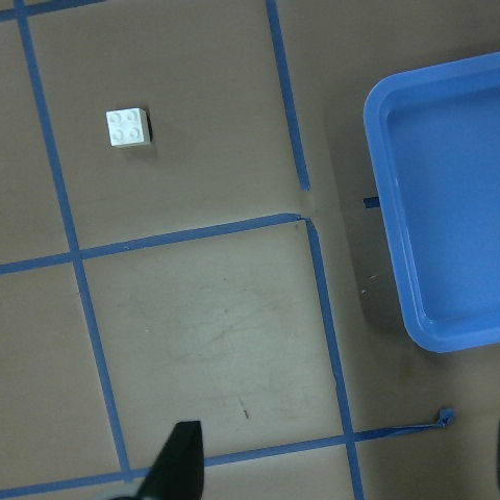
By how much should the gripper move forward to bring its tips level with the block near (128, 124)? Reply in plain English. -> 0.293 metres or so.
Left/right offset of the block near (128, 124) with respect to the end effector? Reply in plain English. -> It's 0.182 metres left.
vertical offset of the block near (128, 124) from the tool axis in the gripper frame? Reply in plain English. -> 0.143 metres up relative to the gripper axis.
